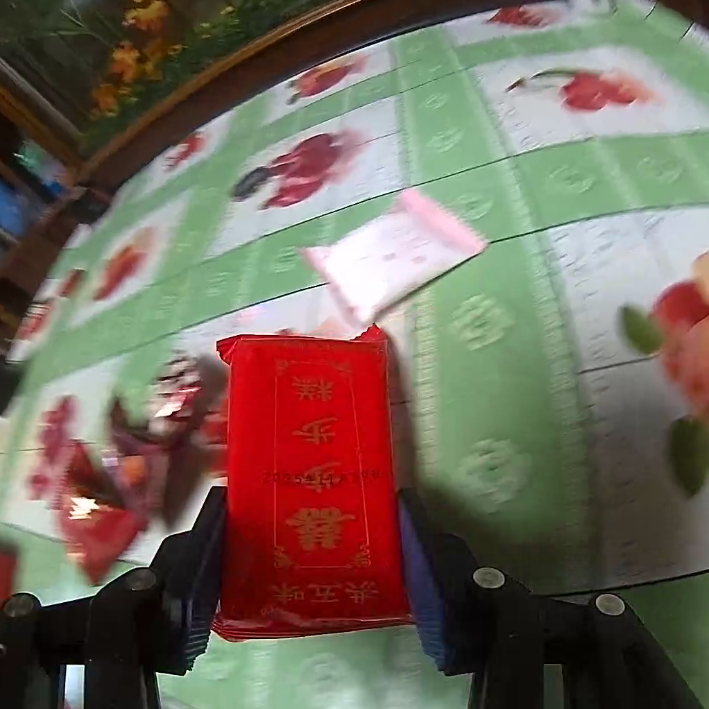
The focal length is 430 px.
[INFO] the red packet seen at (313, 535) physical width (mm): 46
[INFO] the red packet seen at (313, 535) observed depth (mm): 107
